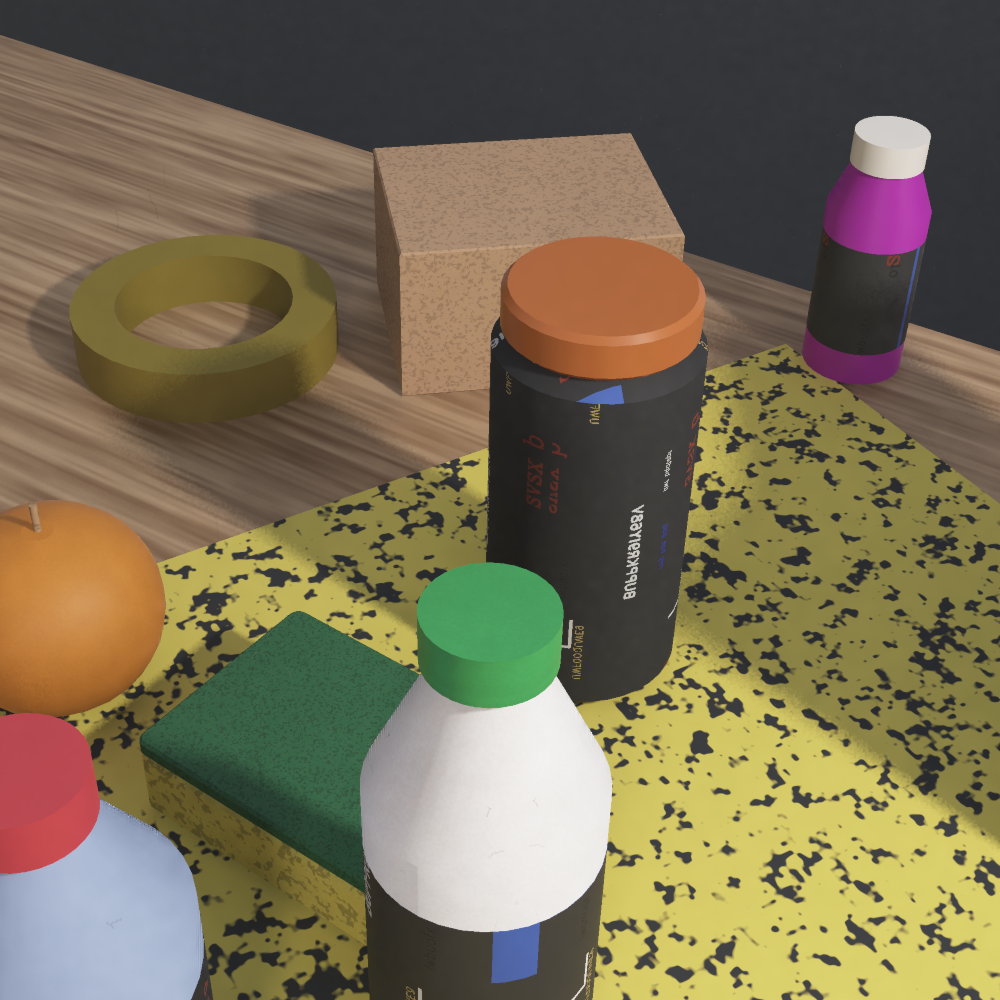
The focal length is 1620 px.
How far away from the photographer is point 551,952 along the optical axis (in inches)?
14.34

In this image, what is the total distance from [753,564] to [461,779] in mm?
289

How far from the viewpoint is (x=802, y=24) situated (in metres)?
2.549

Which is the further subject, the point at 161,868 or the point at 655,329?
the point at 655,329

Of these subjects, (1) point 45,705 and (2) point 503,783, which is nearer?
(2) point 503,783

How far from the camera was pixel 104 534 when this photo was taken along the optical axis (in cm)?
51.6

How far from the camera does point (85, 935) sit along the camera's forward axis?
0.322 metres

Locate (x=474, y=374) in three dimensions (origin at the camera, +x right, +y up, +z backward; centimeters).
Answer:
(-1.1, 5.3, -68.7)

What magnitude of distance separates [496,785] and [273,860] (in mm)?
160

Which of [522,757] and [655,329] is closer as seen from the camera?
[522,757]

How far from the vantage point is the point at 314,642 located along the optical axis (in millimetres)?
523

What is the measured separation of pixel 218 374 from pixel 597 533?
0.740 feet

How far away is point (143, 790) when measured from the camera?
1.684 feet

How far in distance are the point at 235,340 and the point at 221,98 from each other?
1.676 meters

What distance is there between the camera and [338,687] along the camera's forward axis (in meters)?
0.507

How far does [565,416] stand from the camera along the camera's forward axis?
469mm

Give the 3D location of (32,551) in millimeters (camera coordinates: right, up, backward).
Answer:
(-145, -16, -503)
